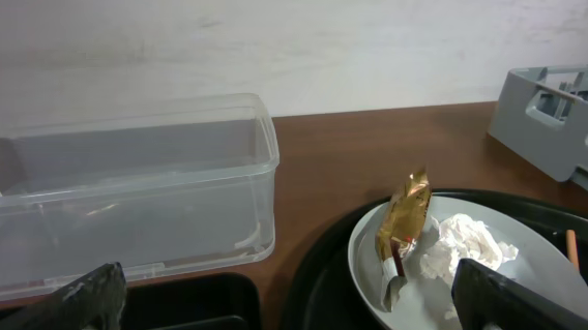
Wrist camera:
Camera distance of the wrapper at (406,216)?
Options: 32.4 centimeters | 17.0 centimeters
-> 32.4 centimeters
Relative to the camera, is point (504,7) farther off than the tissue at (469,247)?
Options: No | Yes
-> Yes
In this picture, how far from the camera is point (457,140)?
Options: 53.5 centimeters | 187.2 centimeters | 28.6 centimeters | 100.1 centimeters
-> 53.5 centimeters
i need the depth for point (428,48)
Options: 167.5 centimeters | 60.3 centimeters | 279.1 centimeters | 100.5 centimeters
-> 60.3 centimeters
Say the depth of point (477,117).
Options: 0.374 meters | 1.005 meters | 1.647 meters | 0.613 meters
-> 0.613 meters
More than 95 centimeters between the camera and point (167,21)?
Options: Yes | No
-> No
